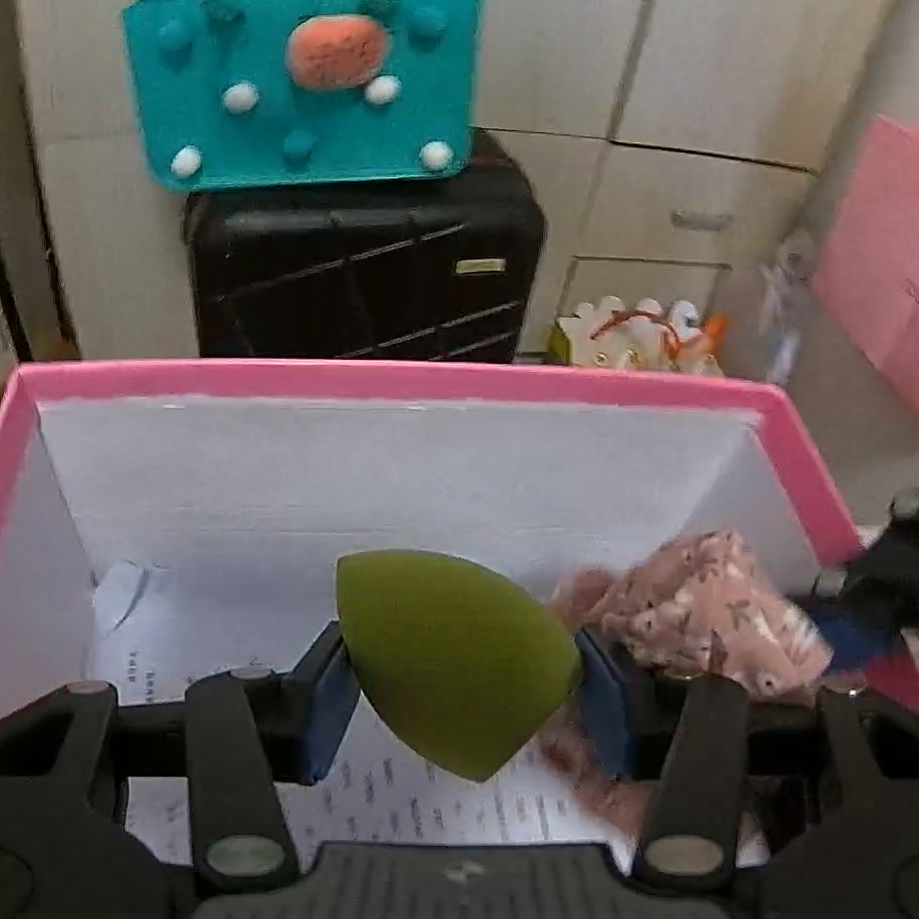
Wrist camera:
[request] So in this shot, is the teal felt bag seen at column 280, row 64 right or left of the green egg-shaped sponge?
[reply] Left
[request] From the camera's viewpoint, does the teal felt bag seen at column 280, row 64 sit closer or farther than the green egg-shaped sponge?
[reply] Farther
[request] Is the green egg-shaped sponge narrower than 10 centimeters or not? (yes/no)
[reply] Yes
